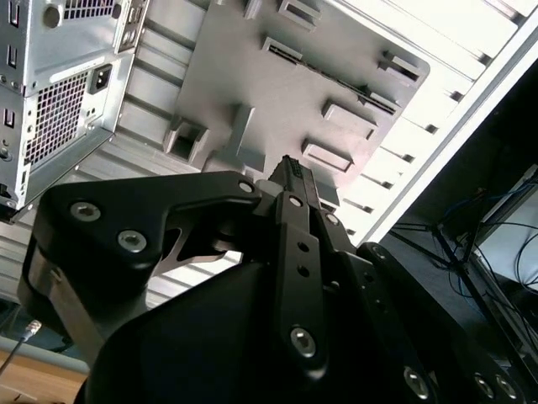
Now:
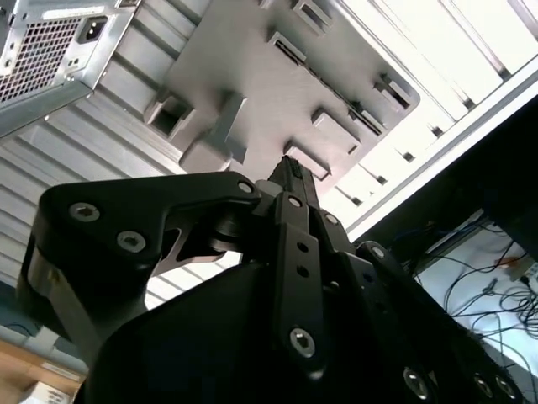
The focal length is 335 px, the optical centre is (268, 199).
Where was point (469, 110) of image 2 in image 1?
[487, 66]
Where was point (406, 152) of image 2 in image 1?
[428, 125]
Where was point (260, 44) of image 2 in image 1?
[255, 53]
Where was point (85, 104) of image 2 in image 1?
[109, 147]
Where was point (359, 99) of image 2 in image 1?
[366, 83]
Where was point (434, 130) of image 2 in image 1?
[452, 96]
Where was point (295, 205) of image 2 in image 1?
[296, 205]
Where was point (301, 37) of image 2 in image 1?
[293, 36]
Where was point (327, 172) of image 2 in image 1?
[349, 162]
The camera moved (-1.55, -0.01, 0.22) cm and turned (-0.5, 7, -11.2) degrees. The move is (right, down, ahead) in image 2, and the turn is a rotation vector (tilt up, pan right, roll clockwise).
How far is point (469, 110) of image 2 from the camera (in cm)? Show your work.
In image 1: (487, 66)
Lens distortion: small
Corrected for the turn = (487, 66) rotated by (0.5, -7, 11.2) degrees = (453, 110)
Parallax in x = 453 - 469 = -16 px
Pixels from centre = 453 - 268 = 185 px
Depth = (focal length * move right - pixels from centre * move ahead) / parallax = (335 * (-1.55) - 185 * 0.22) / (-16) = (-519.25 - 40.7) / (-16) = -559.95 / (-16) = 35.0 cm
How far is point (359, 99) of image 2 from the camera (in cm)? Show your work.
In image 1: (366, 83)
Lens distortion: small
Corrected for the turn = (366, 83) rotated by (0.5, -7, 11.2) degrees = (343, 100)
Parallax in x = 343 - 359 = -16 px
Pixels from centre = 343 - 268 = 75 px
Depth = (focal length * move right - pixels from centre * move ahead) / parallax = (335 * (-1.55) - 75 * 0.22) / (-16) = (-519.25 - 16.5) / (-16) = -535.75 / (-16) = 33.5 cm
